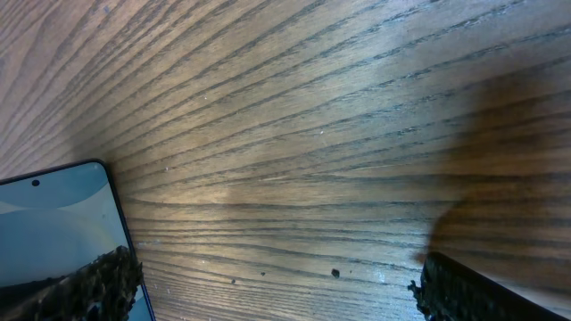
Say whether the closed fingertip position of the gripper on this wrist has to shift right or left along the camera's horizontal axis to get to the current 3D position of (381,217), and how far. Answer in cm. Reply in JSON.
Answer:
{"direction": "right", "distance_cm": 3.6}

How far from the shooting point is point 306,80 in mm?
106

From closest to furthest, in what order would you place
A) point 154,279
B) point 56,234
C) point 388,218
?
point 388,218
point 56,234
point 154,279

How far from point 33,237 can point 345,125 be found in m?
0.17

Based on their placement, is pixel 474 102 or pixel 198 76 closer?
pixel 474 102

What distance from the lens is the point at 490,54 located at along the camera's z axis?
0.08m

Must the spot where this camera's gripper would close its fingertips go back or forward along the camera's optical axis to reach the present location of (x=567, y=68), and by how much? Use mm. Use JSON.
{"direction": "back", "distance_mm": 23}

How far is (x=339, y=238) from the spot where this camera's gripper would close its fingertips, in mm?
32

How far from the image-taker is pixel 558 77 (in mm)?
73

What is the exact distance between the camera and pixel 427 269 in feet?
0.30

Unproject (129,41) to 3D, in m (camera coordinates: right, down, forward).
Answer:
(-0.078, -0.060, 0.145)

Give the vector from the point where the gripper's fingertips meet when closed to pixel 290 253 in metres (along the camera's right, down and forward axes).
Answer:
(0.004, 0.008, 0.036)

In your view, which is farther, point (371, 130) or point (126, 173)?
point (126, 173)

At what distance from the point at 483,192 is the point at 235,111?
0.311ft

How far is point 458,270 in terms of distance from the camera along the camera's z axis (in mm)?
78

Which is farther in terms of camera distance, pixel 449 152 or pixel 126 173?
pixel 126 173

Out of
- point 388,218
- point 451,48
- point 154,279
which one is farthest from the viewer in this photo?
point 154,279

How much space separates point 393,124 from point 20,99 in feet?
0.89

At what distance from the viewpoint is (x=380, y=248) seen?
0.11 meters

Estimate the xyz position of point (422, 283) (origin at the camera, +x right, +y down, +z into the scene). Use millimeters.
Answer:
(47, 41, 96)

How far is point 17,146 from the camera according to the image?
245 mm

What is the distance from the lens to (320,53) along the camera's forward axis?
0.331ft

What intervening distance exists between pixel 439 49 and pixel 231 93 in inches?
3.09

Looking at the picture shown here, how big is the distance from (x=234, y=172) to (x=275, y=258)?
4.5 cm

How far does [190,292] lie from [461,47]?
18.4 cm

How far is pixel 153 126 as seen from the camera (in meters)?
0.15

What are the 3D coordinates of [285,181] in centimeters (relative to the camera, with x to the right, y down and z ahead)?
(0.1, 0.9, 12.2)
